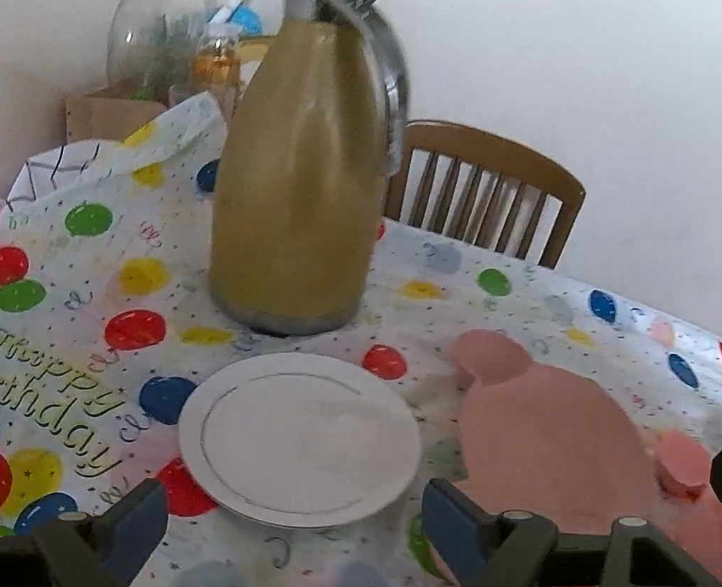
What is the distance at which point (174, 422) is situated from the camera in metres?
0.317

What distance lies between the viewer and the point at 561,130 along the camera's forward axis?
1.171m

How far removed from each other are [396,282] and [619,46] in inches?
37.94

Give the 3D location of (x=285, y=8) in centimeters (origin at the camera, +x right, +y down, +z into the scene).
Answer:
(-4.9, -21.4, 35.0)

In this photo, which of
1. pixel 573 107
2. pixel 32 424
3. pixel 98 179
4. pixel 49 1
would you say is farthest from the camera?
pixel 573 107

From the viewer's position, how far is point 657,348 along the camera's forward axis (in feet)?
1.828

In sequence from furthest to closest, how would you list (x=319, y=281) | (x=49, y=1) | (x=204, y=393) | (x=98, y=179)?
(x=49, y=1)
(x=98, y=179)
(x=319, y=281)
(x=204, y=393)

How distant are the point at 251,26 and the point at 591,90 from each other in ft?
2.571

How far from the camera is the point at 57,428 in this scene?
0.923 feet

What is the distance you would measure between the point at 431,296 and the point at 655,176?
98.3 centimetres

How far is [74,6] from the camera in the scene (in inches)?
24.51

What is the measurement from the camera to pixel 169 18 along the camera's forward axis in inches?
26.99

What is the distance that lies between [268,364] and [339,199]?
0.441 feet

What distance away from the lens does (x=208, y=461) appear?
299 mm

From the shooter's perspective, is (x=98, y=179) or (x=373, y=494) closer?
(x=373, y=494)

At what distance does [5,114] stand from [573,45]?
3.727ft

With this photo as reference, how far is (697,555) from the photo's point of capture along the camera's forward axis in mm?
274

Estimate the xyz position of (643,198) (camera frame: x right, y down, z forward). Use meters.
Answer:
(0.726, -0.261, 1.206)

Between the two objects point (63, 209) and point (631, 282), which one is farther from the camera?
point (631, 282)

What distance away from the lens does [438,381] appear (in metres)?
0.421

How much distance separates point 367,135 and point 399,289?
0.192m

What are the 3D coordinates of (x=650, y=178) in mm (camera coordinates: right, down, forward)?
(736, -309, 1179)

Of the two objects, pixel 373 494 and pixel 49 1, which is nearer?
pixel 373 494
